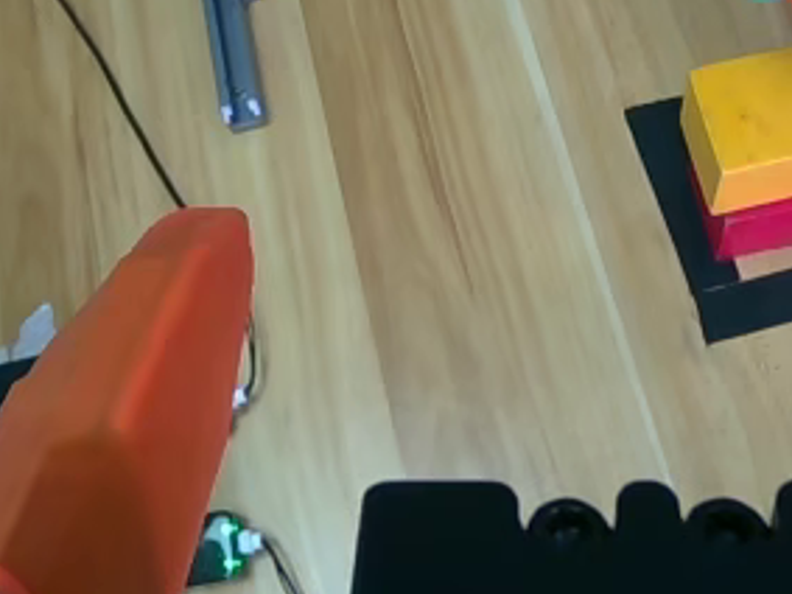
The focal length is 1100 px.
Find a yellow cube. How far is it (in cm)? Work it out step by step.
Pixel: (762, 138)
Edges: (742, 60), (777, 199)
Apparent size = sqrt((777 - 742)^2 + (199 - 60)^2) = 143 px
Actual size: about 4.7 cm
Depth = focal length * actual size / apparent size = 1100 * 4.7 / 143 = 36.2 cm
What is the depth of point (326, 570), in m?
0.382
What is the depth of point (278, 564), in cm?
38.0
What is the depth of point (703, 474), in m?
0.386
